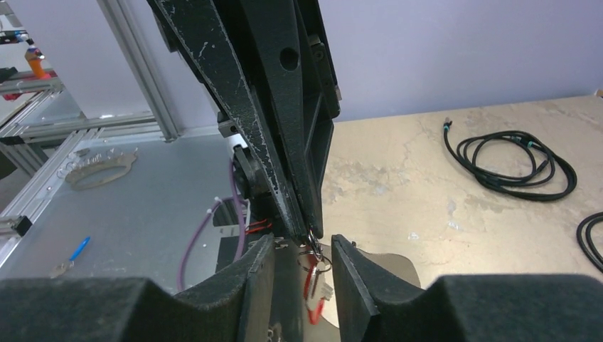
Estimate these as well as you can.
Distance, pixel (76, 38) to pixel (421, 97) in centimeters? Round it. Tell me briefly. -> About 81 cm.
is the camera less than 50 cm away from pixel (555, 96)
Answer yes or no. -> no
Can you estimate how far pixel (431, 44) is from pixel (115, 197) in centimeters? Round it. Tell me briefly. -> About 72 cm apart.
From where the camera is, is pixel (421, 97) the more distant one compared to pixel (115, 197)? Answer yes or no. -> yes
Distance between pixel (41, 263) and pixel (555, 96) please
Answer in centimeters. Round it. Tell me briefly. -> Just about 113 cm.
Estimate the camera's range to pixel (542, 252). Answer in centimeters. Round it. Tell me briefly. -> About 44 cm from the camera.
